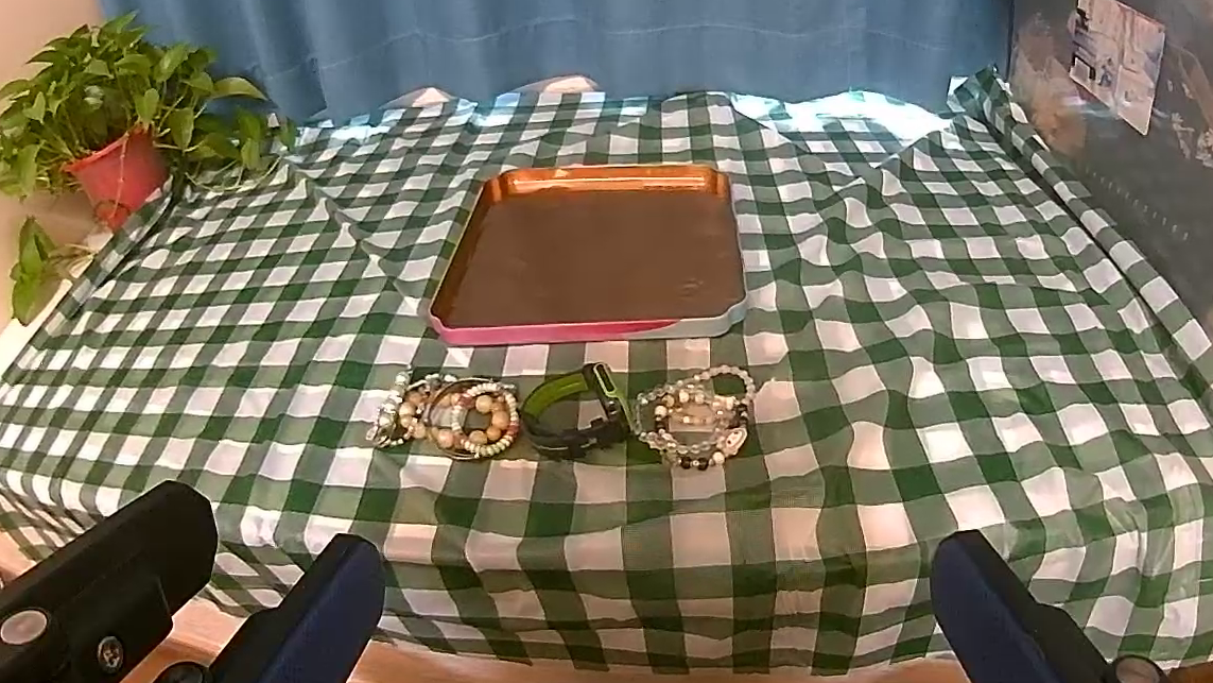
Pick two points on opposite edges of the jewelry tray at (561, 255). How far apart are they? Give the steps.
Physical span ≈ 26.0 cm
Opposite edges: (450, 258), (740, 249)
Span in the image = √((740 - 450)² + (258 - 249)²) = 290 px
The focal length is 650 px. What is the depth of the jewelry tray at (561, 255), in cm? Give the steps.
Distance from the camera = focal length × physical span / span in the image = 650 × 26.0 / 290 = 58.3 cm
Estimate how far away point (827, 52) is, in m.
0.72
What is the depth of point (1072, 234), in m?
0.55
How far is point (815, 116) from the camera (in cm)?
78.0
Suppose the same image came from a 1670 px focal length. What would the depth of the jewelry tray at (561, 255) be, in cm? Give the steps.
Distance from the camera = focal length × physical span / span in the image = 1670 × 26.0 / 290 = 149.7 cm
